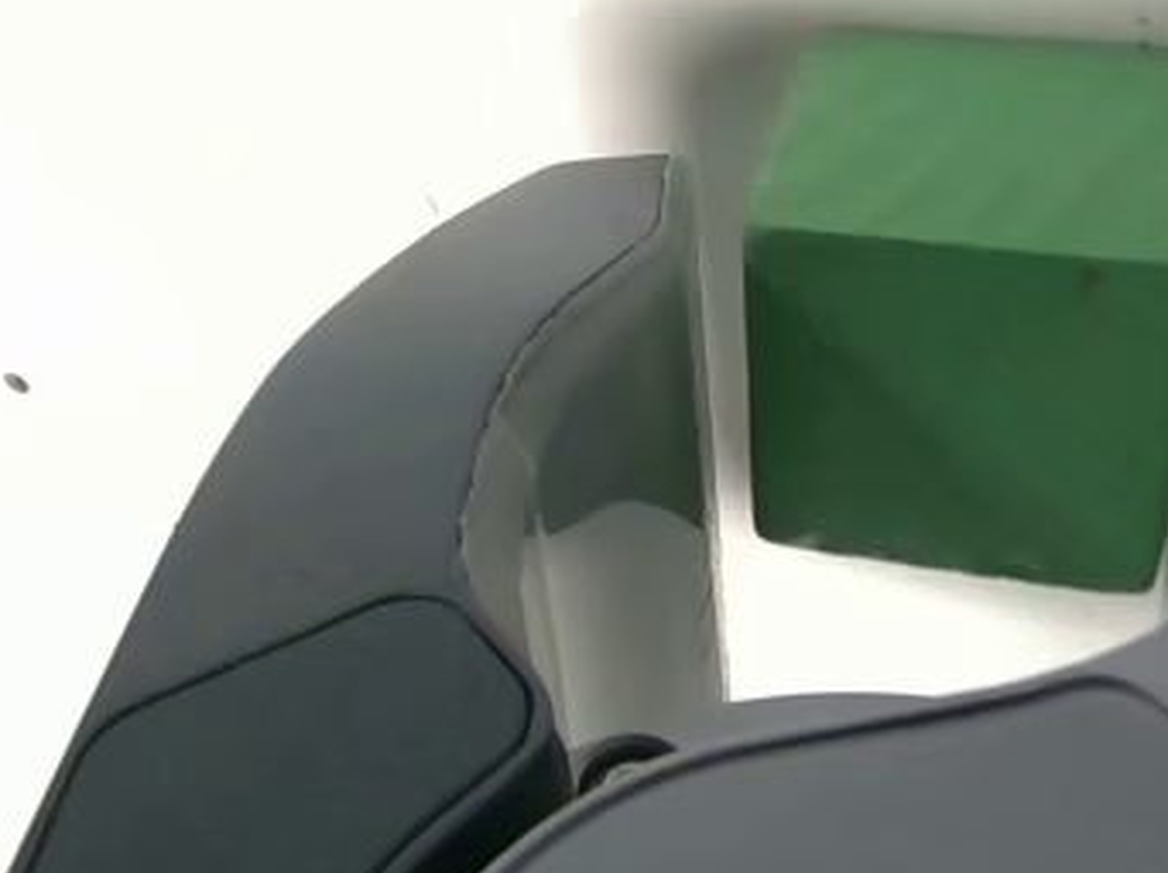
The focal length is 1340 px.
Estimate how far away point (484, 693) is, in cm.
7.0
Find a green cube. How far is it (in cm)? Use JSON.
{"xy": [981, 248], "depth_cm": 10.9}
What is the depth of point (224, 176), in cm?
18.1
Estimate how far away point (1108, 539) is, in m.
0.12
